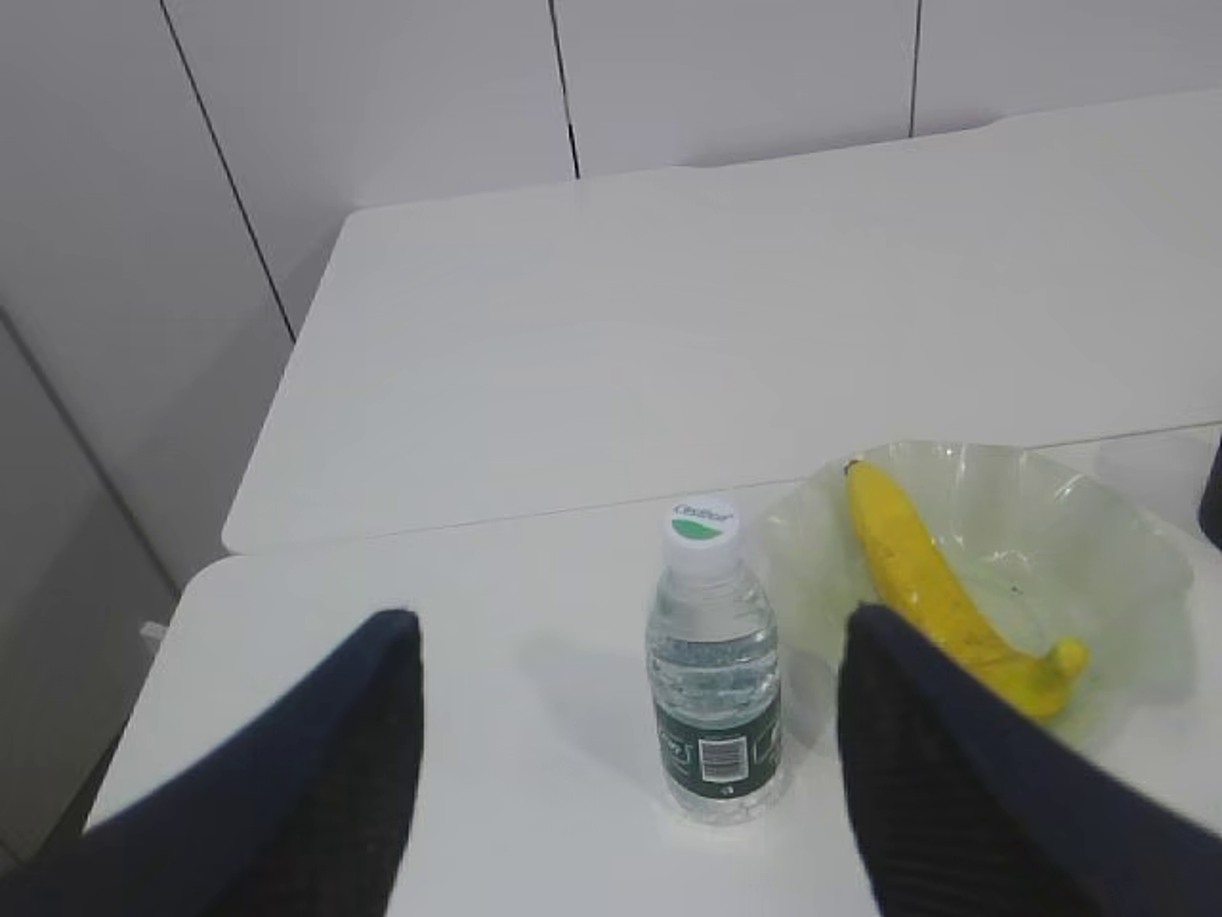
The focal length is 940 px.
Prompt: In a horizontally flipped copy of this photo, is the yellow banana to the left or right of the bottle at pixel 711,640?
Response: left

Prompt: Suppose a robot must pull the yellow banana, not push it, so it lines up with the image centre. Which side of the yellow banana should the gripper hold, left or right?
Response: left

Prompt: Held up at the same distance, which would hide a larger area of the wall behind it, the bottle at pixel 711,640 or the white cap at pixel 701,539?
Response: the bottle

